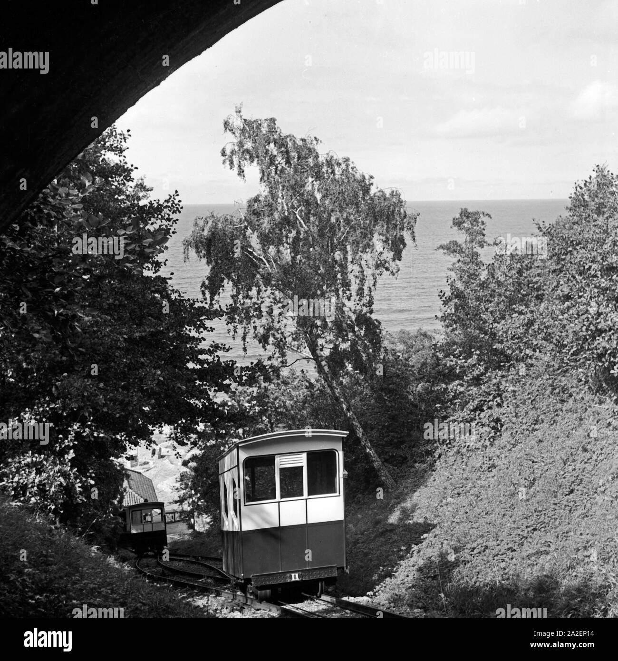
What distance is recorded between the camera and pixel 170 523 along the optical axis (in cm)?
4300

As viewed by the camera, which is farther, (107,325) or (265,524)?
(107,325)

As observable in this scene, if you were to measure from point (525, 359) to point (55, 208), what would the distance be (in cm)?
1638

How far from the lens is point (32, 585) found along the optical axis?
9.82m

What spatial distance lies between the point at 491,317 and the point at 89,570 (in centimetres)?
1519

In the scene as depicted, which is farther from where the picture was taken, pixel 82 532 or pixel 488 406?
pixel 488 406

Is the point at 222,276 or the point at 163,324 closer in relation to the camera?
the point at 163,324

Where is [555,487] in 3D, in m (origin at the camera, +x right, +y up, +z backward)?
(5.37, -3.41, -14.62)

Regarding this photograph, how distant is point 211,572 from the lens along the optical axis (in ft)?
65.7

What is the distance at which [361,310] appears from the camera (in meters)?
24.9

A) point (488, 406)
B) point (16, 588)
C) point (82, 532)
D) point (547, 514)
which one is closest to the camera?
point (16, 588)

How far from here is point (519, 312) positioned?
21.6 meters

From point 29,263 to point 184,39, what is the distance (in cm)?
457

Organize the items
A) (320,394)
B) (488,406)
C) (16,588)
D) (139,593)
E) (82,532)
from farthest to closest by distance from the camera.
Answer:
(320,394)
(488,406)
(82,532)
(139,593)
(16,588)

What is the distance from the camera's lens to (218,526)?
2883 centimetres

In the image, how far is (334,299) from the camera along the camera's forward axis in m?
24.3

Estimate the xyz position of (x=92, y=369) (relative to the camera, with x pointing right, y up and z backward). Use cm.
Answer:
(-544, -98, -1691)

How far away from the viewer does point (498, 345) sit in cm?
2073

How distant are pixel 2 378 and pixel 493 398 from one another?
14.2 meters

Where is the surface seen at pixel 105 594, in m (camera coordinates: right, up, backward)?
(-3.21, -4.15, -10.58)

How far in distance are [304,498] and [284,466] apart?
0.78 m

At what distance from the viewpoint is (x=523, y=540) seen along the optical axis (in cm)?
1364

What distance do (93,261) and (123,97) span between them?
11911mm
